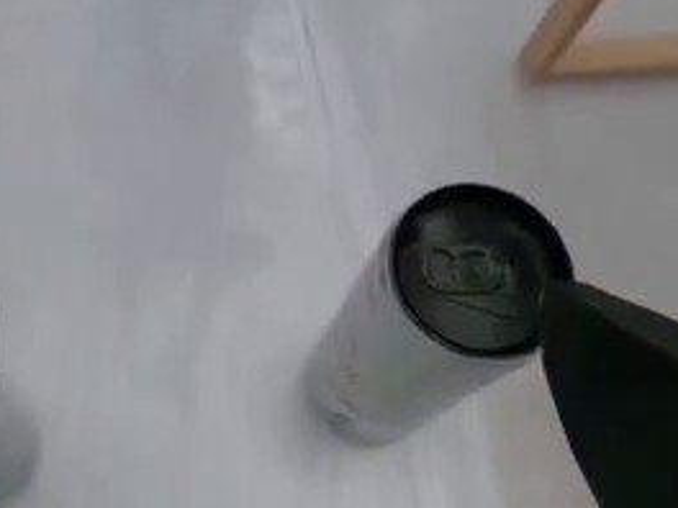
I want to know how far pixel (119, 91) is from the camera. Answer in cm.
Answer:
About 43.0 cm
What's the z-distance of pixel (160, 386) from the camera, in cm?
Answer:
About 38.1 cm
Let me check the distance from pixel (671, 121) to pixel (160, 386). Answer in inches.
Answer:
About 12.1 in
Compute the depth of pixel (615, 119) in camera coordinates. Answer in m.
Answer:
About 0.476 m
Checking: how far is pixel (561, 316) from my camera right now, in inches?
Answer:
About 4.4 in
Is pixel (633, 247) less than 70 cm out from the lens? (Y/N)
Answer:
Y
